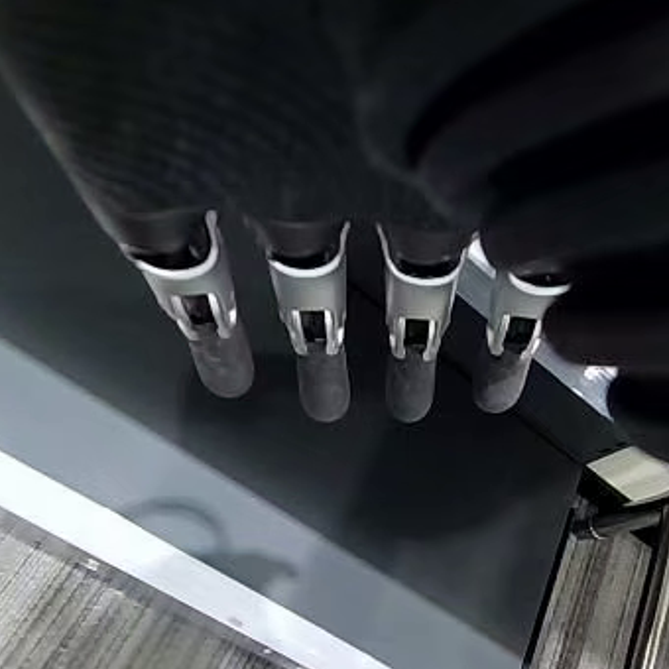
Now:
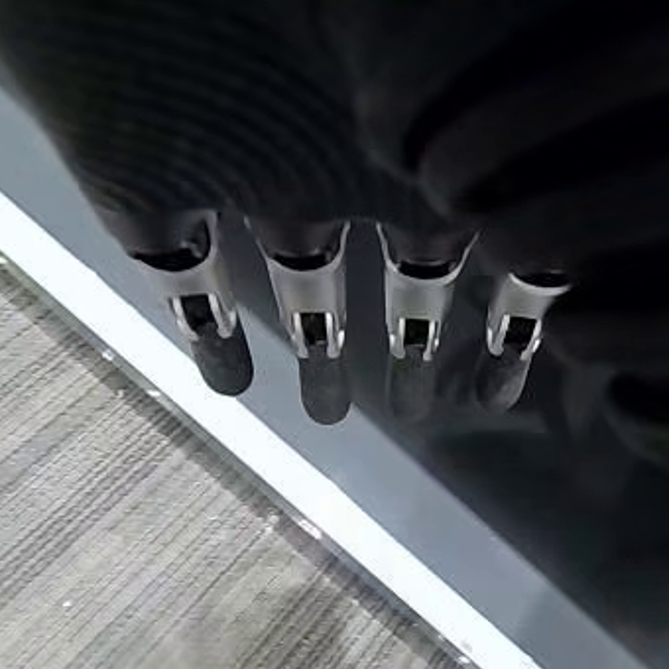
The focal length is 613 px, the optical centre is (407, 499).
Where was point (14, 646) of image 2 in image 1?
out of view
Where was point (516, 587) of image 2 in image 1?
[286, 546]
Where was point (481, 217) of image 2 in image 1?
on the gripper
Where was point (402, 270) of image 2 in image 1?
on the gripper
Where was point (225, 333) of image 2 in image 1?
on the gripper
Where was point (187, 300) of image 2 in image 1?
on the gripper
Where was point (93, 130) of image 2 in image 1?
on the gripper
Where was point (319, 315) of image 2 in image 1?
on the gripper
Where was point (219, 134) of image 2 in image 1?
on the gripper
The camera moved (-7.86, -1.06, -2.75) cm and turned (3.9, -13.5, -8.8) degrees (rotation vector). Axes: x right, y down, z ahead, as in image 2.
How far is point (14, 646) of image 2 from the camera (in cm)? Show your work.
Same point in image 1: out of view, so can't triangulate
Estimated depth ≈ 51.4 cm
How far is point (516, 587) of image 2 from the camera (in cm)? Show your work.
Same point in image 1: (286, 546)
Lens distortion: small
Without the rotation = (286, 546) rotated by (-3.9, 13.5, 8.8) degrees = (422, 579)
Parallax in x = 422 - 516 = -94 px
Pixels from centre = 422 - 407 = 15 px
Depth = (focal length · move right - pixels from centre · move ahead) / parallax = (613 · (-7.86) - 15 · (-2.75)) / (-94) = (-4818.18 - (-41.25)) / (-94) = -4776.93 / (-94) = 50.8 cm
